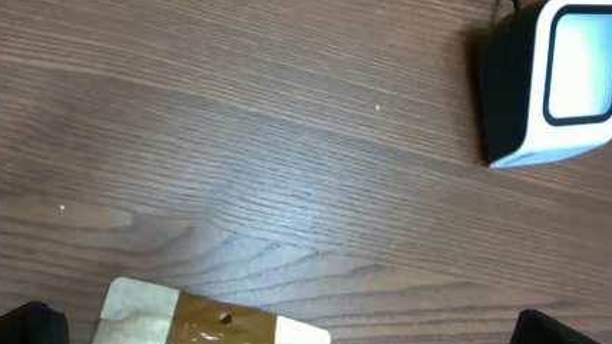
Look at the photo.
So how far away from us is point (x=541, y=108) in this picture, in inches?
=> 13.3 inches
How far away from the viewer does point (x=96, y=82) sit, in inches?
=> 12.0 inches
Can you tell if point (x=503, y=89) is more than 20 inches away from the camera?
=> No
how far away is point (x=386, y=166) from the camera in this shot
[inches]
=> 14.5 inches
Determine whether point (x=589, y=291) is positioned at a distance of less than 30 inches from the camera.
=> Yes
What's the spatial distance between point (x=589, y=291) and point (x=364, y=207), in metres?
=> 0.227 metres
